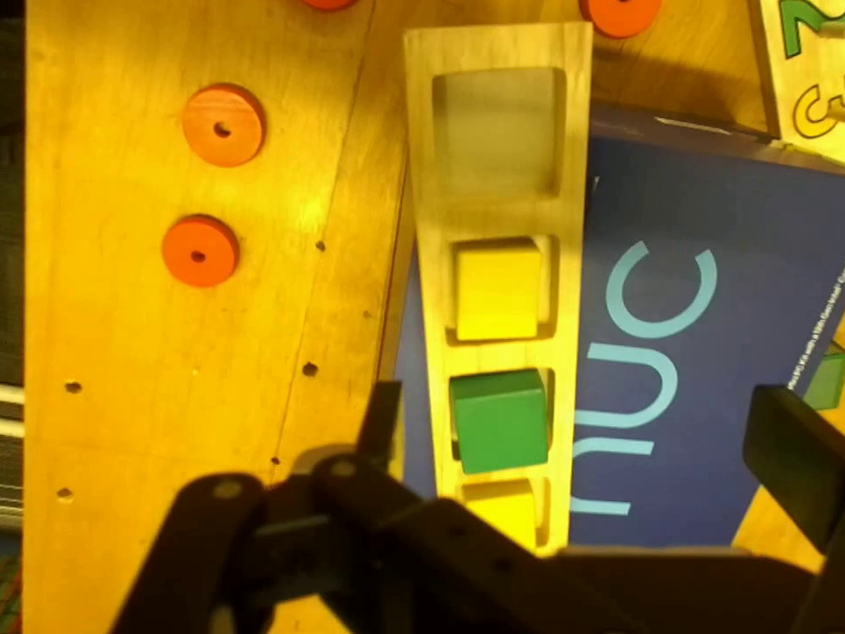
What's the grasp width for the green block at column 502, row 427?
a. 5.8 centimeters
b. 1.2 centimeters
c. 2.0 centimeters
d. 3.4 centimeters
d
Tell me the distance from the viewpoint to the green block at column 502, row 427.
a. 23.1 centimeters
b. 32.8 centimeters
a
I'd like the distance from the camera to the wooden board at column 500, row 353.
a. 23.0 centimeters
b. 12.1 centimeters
a
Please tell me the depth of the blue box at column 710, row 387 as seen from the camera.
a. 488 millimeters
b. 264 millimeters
b
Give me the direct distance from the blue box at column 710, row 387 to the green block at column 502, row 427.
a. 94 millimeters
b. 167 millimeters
a
